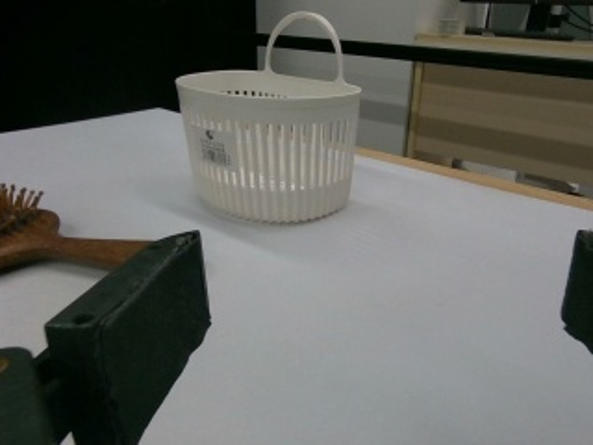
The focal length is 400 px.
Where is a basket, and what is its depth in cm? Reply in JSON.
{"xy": [269, 121], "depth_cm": 28.6}
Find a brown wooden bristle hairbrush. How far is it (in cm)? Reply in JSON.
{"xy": [8, 228], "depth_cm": 25.5}
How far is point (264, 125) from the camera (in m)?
0.287
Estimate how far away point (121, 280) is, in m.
0.072
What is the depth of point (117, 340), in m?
0.062
